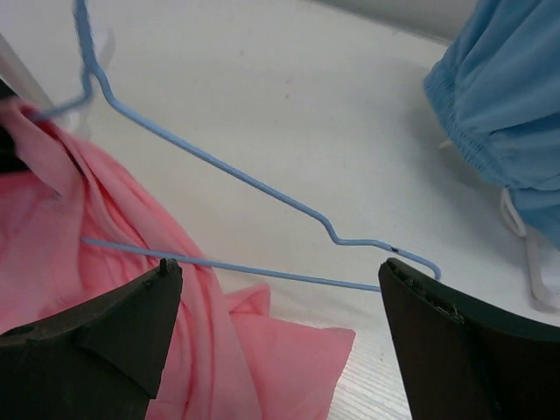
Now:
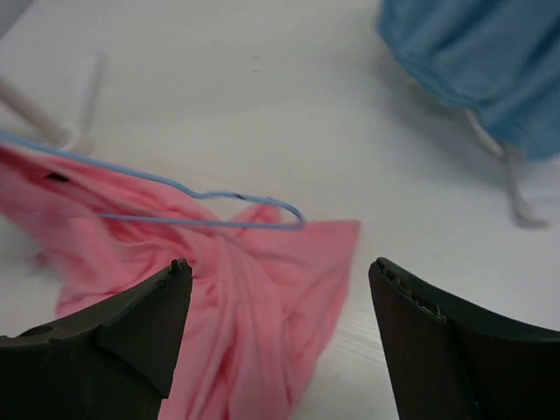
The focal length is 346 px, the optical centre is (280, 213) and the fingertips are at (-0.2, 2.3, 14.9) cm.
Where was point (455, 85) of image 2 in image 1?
[508, 169]
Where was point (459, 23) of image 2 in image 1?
[539, 118]
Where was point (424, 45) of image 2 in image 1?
[492, 126]
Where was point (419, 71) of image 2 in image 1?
[470, 144]
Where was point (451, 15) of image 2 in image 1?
[534, 109]
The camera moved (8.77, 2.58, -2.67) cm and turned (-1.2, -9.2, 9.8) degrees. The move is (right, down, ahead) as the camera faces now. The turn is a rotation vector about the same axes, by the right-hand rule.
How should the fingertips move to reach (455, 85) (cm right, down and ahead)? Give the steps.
Same point in image 1: (508, 169)
Lens distortion: small
Without the rotation = (508, 169) rotated by (1.2, 9.2, -9.8) degrees = (585, 107)
Disparity in x = 585 - 455 = 130 px
Pixels from centre = 585 - 280 = 305 px
Depth = (focal length * move right - pixels from centre * move ahead) / disparity = (346 * 8.77 - 305 * (-2.67)) / 130 = (3034.42 - (-814.35)) / 130 = 3848.77 / 130 = 29.6 cm
Right of the camera ≈ 15.3 cm
Down from the camera ≈ -11.1 cm
Offset = (right, down, depth) - fingertips = (15.3, -11.1, 29.6) - (-0.2, 2.3, 14.9) = (15.5, -13.4, 14.7) cm
Would closing now pinch that exact spot? no
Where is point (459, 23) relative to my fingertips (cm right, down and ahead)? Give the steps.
Same point in image 1: (539, 118)
Lens distortion: small
Without the rotation = (539, 118) rotated by (1.2, 9.2, -9.8) degrees = (616, 41)
Disparity in x = 616 - 459 = 157 px
Pixels from centre = 616 - 280 = 336 px
Depth = (focal length * move right - pixels from centre * move ahead) / disparity = (346 * 8.77 - 336 * (-2.67)) / 157 = (3034.42 - (-897.12)) / 157 = 3931.54 / 157 = 25.0 cm
Right of the camera ≈ 13.3 cm
Down from the camera ≈ -14.1 cm
Offset = (right, down, depth) - fingertips = (13.3, -14.1, 25.0) - (-0.2, 2.3, 14.9) = (13.5, -16.4, 10.1) cm
Would closing now pinch that exact spot? no
